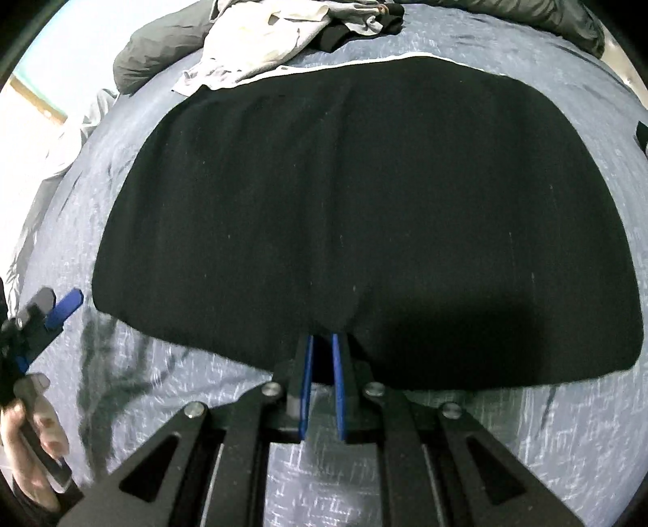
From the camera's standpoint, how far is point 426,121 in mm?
145

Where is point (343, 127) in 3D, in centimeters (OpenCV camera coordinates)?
(1.6, -11.2, 16.1)

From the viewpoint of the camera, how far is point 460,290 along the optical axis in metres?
0.109

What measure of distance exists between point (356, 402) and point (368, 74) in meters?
0.259

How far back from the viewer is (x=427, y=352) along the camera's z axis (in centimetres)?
11.1

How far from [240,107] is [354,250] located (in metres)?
0.194

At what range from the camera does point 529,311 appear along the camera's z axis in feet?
0.309

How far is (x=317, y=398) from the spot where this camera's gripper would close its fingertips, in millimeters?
32

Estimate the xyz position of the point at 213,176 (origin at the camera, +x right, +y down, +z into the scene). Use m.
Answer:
(-0.082, -0.077, 0.163)

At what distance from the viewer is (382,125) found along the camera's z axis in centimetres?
15.4

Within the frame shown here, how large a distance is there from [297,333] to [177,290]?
0.293 feet

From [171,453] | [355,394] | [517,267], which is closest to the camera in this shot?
[171,453]

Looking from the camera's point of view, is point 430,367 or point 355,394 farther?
point 430,367

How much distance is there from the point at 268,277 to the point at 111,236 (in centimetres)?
18.2

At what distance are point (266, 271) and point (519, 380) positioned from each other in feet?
0.513

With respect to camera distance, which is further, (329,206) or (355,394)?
(329,206)

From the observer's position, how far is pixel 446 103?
0.143m

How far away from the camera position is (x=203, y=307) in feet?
0.475

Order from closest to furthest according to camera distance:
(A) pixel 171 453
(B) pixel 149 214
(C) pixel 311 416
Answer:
(A) pixel 171 453, (C) pixel 311 416, (B) pixel 149 214

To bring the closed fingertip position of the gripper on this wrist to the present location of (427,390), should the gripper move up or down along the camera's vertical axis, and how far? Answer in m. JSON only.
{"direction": "down", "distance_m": 0.023}

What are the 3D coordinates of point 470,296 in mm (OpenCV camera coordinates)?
(73, 9, 106)

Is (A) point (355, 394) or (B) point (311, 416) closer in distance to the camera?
(A) point (355, 394)

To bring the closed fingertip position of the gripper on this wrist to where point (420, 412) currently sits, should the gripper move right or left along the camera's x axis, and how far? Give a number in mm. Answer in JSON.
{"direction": "right", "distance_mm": 32}

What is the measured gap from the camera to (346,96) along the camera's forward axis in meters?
0.171

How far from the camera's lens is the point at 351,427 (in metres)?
0.064

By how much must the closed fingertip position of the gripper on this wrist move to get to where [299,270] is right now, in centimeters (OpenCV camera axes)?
(-1.3, -4.1, 0.6)

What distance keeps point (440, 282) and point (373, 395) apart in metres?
0.067
